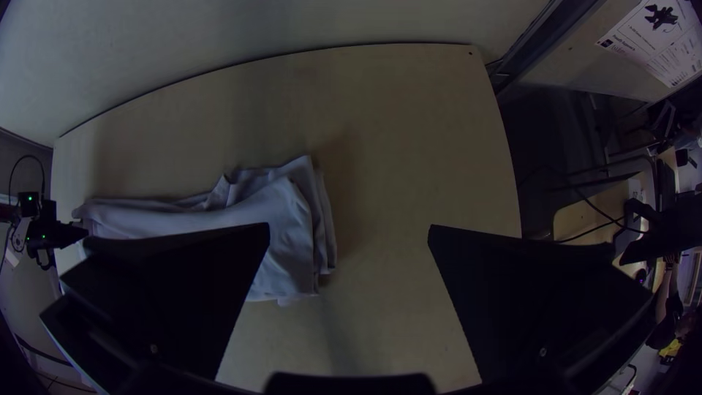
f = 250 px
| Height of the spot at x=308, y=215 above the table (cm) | 4.8 |
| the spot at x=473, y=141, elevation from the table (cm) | 0.0 |
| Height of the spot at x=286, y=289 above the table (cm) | 6.1 |
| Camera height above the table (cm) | 34.0 |
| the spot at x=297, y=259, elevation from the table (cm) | 5.0 |
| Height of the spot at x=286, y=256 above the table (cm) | 5.2 |
